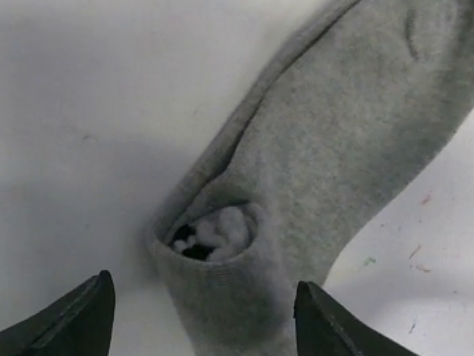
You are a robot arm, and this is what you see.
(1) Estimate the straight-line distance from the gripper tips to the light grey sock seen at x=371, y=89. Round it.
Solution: About 10 centimeters from the light grey sock.
